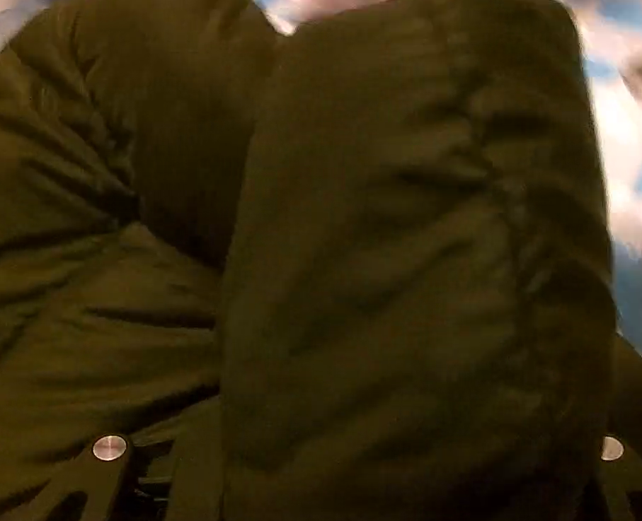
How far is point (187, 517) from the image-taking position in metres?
0.062

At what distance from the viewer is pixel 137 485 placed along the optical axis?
0.235 feet

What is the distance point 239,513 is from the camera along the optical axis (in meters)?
0.064

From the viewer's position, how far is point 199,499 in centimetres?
6.7

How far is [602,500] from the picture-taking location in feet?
0.183

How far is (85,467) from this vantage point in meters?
0.068

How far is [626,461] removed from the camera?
2.46 inches

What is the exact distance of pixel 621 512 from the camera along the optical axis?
0.167ft
